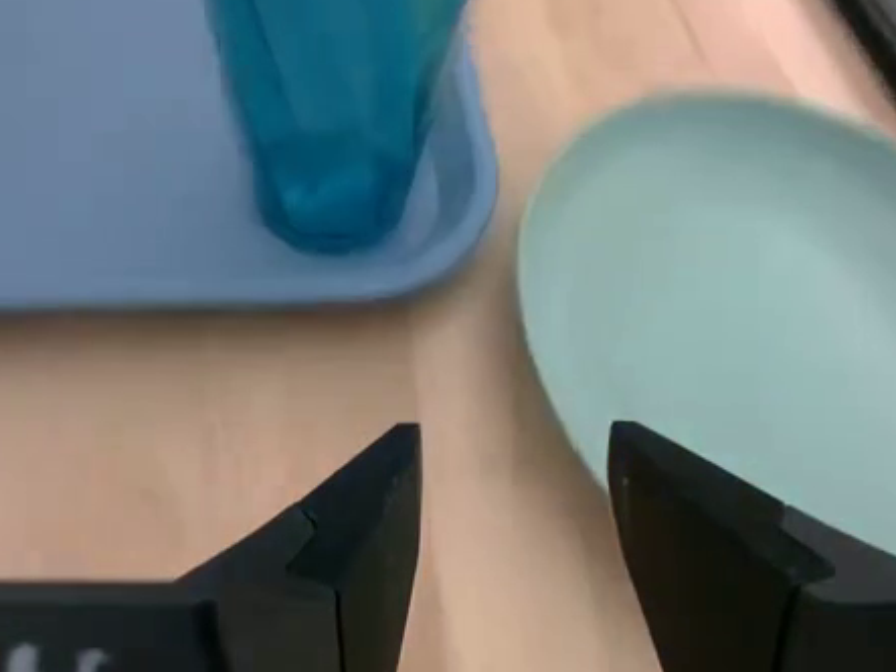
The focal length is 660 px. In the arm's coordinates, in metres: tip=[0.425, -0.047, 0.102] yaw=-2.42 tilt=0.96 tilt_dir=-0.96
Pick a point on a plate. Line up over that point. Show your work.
Plate: at (795, 304)
Where the gripper would land: (431, 587)
Error right in the image: about 0.154 m
Error up in the image: about 0.119 m
Image right, in the arm's axes = (cos(yaw), sin(yaw)) = (cos(-2.42), sin(-2.42)) = (-0.751, -0.661)
Image up, in the arm's axes = (-sin(yaw), cos(yaw)) = (0.661, -0.751)
Move = error right * image right + error up * image up = 0.154 * (-0.751, -0.661) + 0.119 * (0.661, -0.751) = (-0.037, -0.191) m
Target = tip + move = (0.425, -0.047) + (-0.037, -0.191) = (0.388, -0.238) m
Distance to move = sqrt((-0.037)^2 + (-0.191)^2) = 0.195 m
Lined up already (within 0.02 m)? 0.195 >= 0.02, so no
